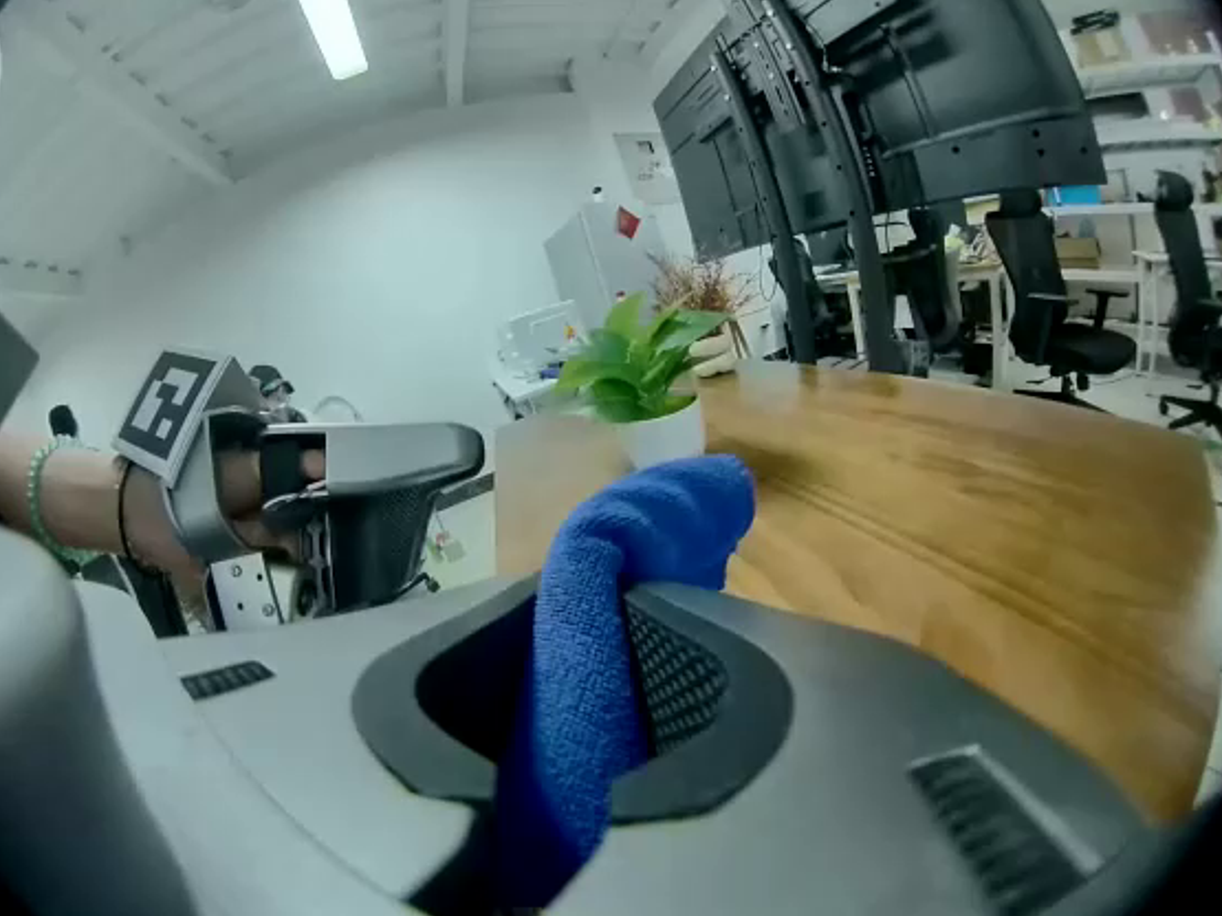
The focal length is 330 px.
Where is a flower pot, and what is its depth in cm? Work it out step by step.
Position in the image: (674, 434)
Opposite edges: (623, 451), (703, 425)
Size in pixels = sqrt((703 - 623)^2 + (451 - 425)^2) = 84 px
True size: about 8.7 cm
Distance = focal length * true size / size in pixels = 330 * 8.7 / 84 = 34.2 cm
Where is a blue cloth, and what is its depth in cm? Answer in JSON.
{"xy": [670, 520], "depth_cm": 10.5}
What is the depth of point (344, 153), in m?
1.61
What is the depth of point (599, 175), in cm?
208.1
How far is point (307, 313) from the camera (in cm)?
171.4
